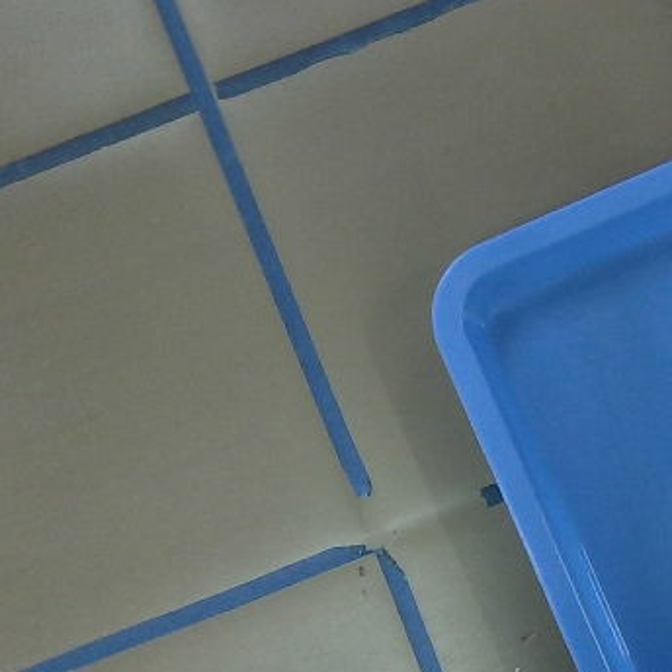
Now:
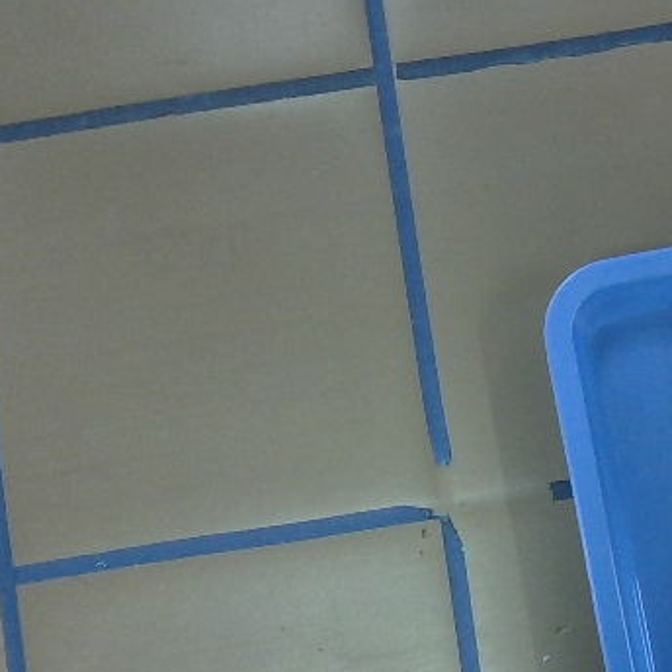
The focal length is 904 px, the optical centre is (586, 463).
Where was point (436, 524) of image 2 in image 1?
[372, 559]
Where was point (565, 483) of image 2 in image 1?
[494, 487]
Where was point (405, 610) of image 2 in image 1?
[360, 654]
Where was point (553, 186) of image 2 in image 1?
[412, 176]
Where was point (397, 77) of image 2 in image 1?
[218, 97]
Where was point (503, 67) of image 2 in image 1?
[329, 61]
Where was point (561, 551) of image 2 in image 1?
[507, 557]
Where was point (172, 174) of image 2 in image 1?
[7, 255]
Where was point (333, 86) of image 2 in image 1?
[153, 122]
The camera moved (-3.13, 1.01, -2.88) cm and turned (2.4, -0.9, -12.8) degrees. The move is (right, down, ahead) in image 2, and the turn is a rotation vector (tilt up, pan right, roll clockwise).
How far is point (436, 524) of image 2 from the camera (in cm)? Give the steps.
Same point in image 1: (372, 559)
Lens distortion: small
Corrected for the turn = (372, 559) rotated by (-2.4, 0.9, 12.8) degrees = (366, 548)
Shift in x = 366 - 436 = -70 px
Pixels from centre = 366 - 586 = -220 px
Depth = (focal length * move right - pixels from centre * move ahead) / shift = (904 * (-3.13) - (-220) * (-2.88)) / (-70) = (-2829.52 - 633.6) / (-70) = -3463.12 / (-70) = 49.5 cm
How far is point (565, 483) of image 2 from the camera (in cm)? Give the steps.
Same point in image 1: (494, 487)
Lens distortion: small
Corrected for the turn = (494, 487) rotated by (-2.4, 0.9, 12.8) degrees = (501, 505)
Shift in x = 501 - 565 = -64 px
Pixels from centre = 501 - 586 = -85 px
Depth = (focal length * move right - pixels from centre * move ahead) / shift = (904 * (-3.13) - (-85) * (-2.88)) / (-64) = (-2829.52 - 244.8) / (-64) = -3074.32 / (-64) = 48.0 cm
